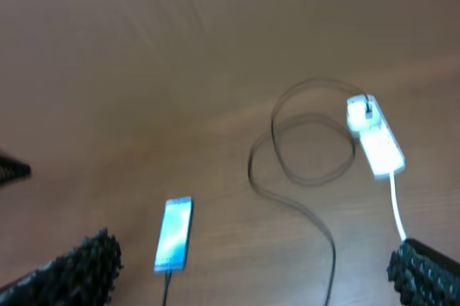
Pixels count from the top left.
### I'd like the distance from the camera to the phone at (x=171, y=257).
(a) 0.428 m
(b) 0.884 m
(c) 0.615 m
(c)

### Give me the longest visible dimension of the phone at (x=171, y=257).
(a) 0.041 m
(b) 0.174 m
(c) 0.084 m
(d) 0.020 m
(b)

